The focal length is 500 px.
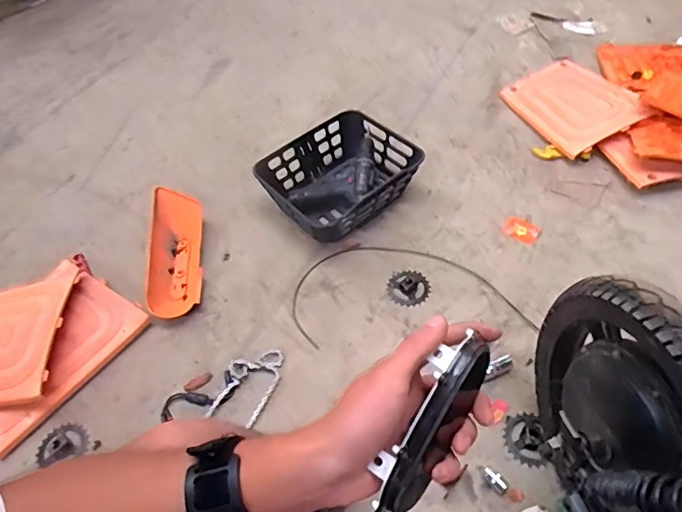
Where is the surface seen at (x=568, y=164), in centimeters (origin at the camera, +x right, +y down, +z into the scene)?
(55.3, -22.2, 120.2)

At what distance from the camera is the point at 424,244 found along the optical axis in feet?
3.585

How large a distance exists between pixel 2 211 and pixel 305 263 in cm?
80.8

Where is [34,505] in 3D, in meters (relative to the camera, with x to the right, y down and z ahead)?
(-0.198, 0.160, 0.323)

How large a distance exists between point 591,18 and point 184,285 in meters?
1.532

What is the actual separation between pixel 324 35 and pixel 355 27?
0.112m

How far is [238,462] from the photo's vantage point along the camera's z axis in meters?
0.320

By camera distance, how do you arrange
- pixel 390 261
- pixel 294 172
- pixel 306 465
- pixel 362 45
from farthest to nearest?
pixel 362 45
pixel 294 172
pixel 390 261
pixel 306 465

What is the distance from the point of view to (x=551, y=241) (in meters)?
1.079

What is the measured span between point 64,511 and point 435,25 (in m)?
1.642

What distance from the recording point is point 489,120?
1343 millimetres

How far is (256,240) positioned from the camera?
1.134 meters

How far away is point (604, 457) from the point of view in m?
0.588

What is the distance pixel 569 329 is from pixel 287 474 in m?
0.555

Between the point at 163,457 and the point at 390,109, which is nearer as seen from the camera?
the point at 163,457

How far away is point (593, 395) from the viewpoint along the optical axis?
24.57 inches

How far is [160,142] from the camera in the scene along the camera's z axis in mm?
1414

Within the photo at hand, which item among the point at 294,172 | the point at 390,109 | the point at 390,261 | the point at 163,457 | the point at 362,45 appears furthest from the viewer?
the point at 362,45

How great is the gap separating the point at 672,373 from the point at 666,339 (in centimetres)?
6.5

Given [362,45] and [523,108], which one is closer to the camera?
[523,108]

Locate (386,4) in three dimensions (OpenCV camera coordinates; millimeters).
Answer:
(162, -899, 1769)

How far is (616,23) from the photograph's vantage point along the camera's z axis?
1608 millimetres

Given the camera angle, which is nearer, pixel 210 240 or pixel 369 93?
pixel 210 240
